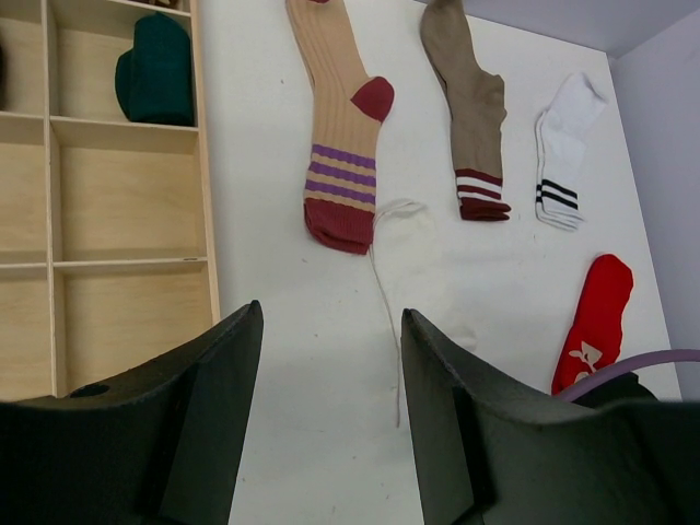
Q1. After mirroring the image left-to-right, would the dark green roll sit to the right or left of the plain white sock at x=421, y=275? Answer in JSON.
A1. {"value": "right"}

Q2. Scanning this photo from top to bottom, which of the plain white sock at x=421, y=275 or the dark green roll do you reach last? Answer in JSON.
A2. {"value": "the plain white sock"}

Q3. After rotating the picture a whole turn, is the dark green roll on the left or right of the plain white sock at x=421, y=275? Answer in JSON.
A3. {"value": "left"}

